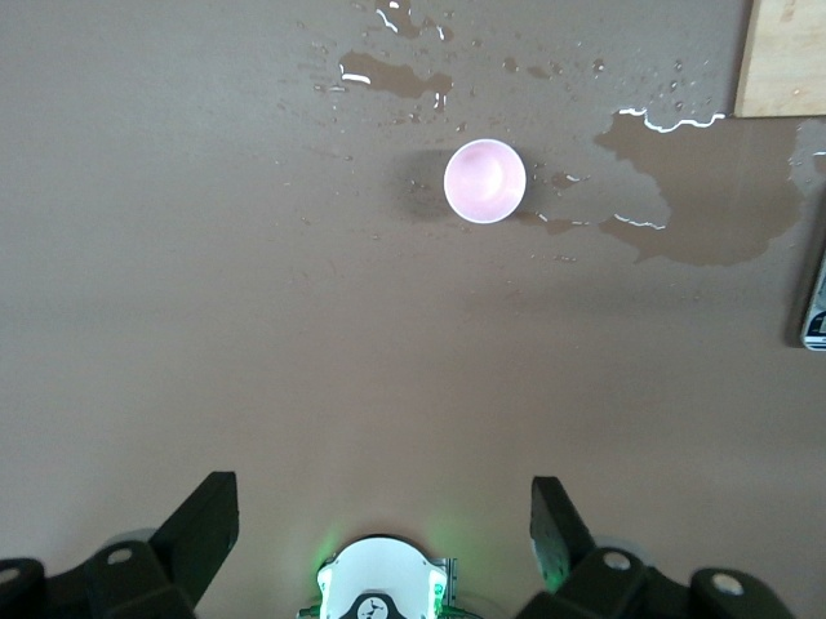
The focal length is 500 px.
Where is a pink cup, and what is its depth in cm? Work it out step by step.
Location: (485, 179)
Endpoints: (455, 211), (514, 151)
Span in the image = √((514 − 455)² + (211 − 151)²) = 84 px
Physical span ≈ 7.9 cm
Depth = focal length × physical span / span in the image = 500 × 7.9 / 84 = 47.0 cm
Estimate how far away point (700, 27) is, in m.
0.492
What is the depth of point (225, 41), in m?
0.508
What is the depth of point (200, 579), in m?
0.124
